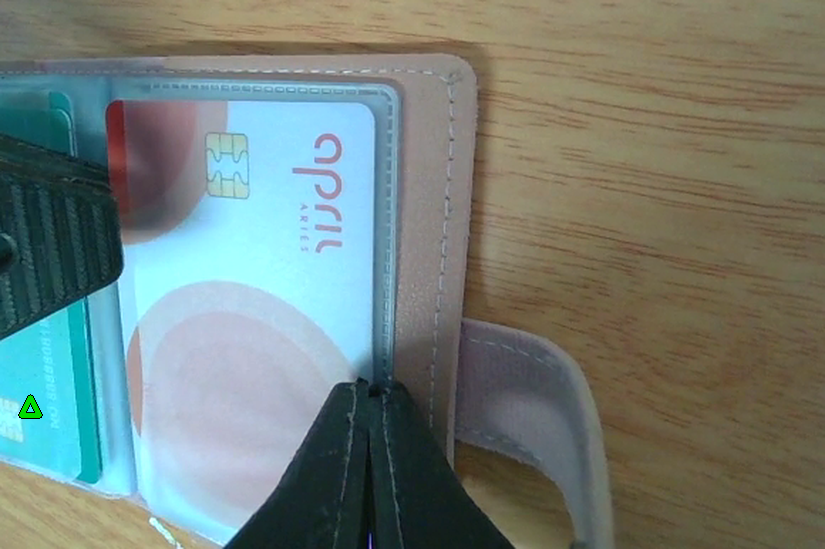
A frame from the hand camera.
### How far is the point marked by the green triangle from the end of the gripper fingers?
0.081m

